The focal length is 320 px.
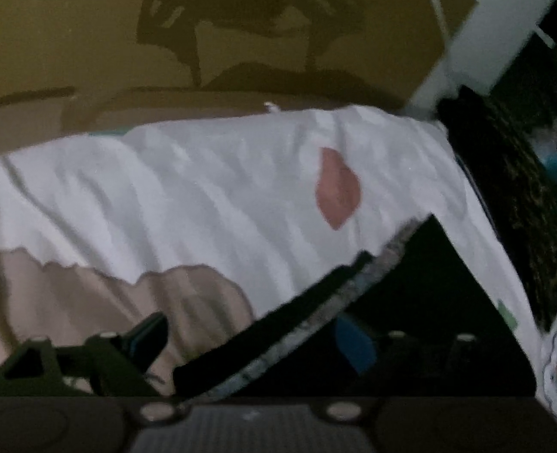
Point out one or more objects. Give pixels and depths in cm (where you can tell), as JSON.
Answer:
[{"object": "black garment", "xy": [418, 305]}, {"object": "bed sheet", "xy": [167, 196], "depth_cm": 22.2}]

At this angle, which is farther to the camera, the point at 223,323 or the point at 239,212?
the point at 239,212

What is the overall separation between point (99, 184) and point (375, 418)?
0.743 feet

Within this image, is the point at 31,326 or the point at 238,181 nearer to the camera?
the point at 31,326

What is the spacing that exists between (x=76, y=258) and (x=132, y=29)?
224 mm

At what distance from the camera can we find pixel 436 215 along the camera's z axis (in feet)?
1.015

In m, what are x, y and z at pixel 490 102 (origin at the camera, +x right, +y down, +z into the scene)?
(0.327, -0.191, 0.380)

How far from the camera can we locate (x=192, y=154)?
0.822 feet

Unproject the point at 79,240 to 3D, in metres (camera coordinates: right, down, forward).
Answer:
(-0.130, 0.008, 0.181)

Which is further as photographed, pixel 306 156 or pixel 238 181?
pixel 306 156

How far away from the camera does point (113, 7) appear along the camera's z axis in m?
0.215

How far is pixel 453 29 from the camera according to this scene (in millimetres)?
298

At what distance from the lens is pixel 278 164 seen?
274 millimetres

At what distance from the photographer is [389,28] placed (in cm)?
29.7

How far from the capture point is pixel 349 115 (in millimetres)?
327

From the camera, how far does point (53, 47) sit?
22.1cm

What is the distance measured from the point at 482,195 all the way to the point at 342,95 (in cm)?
22.1

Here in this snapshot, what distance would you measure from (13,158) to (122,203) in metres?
0.118
